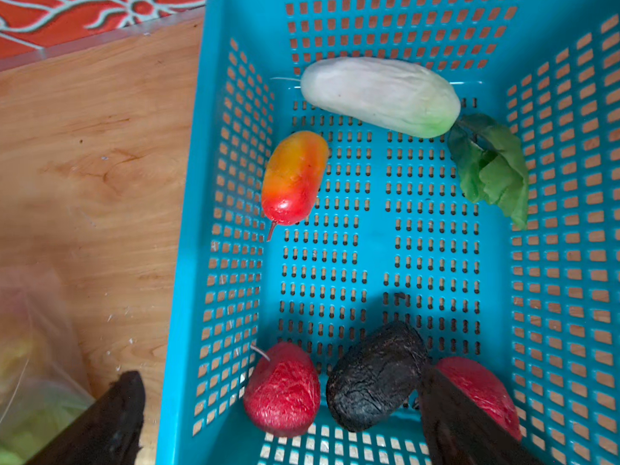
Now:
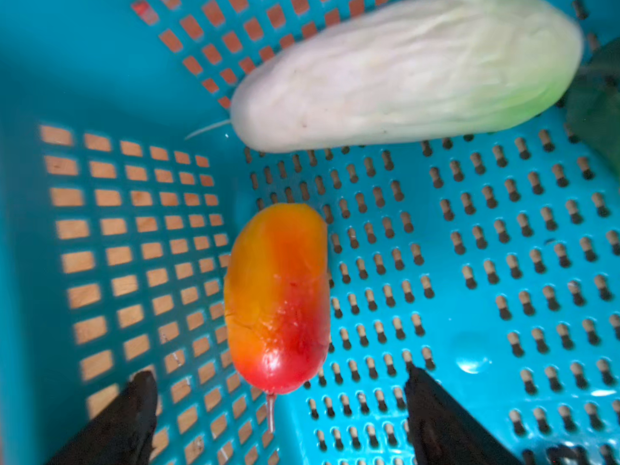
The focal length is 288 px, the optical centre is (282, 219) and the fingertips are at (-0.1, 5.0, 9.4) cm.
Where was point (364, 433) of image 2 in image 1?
[309, 270]
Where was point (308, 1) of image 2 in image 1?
[361, 40]
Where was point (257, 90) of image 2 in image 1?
[323, 69]
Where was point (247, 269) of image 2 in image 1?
[289, 151]
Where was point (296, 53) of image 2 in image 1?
[348, 60]
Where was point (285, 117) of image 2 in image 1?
[331, 87]
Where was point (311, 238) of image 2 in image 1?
[323, 152]
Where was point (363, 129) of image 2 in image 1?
[364, 108]
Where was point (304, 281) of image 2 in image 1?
[314, 167]
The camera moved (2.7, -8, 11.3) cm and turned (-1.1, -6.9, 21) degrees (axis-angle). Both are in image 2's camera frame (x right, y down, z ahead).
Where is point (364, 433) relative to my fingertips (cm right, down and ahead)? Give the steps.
Match in image 1: (309, 270)
Lens distortion: small
Without the rotation = (309, 270) rotated by (1.1, 6.9, -21) degrees = (360, 246)
Shift in y = 246 - 433 = -187 px
Pixels from centre = 246 - 219 = 27 px
Depth = (focal length * move down - pixels from centre * move ahead) / shift = (288 * (-8) - 27 * 11.3) / (-187) = (-2304 - 305.1) / (-187) = -2609.1 / (-187) = 14.0 cm
Right of the camera ~ 4.0 cm
Down from the camera ~ 9.8 cm
From the fingertips = (right, down, depth) - fingertips = (4.0, 9.8, 14.0) - (-0.1, 5.0, 9.4) = (4.1, 4.8, 4.6) cm
Between the fingers? no
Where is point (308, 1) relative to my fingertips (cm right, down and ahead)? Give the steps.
Match in image 1: (361, 40)
Lens distortion: small, but non-square pixels can throw off triangulation
Depth by eye ~ 11.6 cm
Right of the camera ~ 1.1 cm
Down from the camera ~ -8.2 cm
From the fingertips = (right, down, depth) - fingertips = (1.1, -8.2, 11.6) - (-0.1, 5.0, 9.4) = (1.2, -13.2, 2.2) cm
Between the fingers? no
